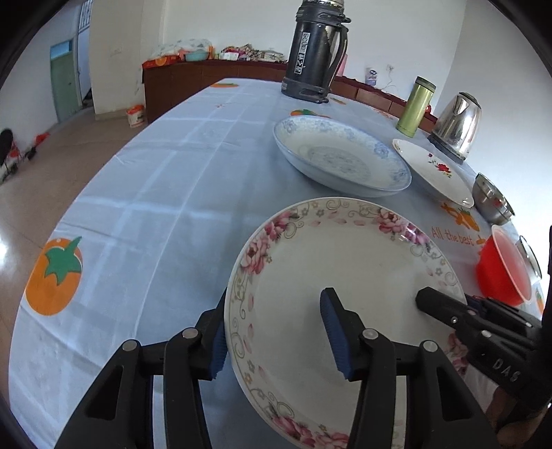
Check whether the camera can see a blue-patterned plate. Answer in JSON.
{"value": true}

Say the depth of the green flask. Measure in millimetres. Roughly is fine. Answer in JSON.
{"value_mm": 403}

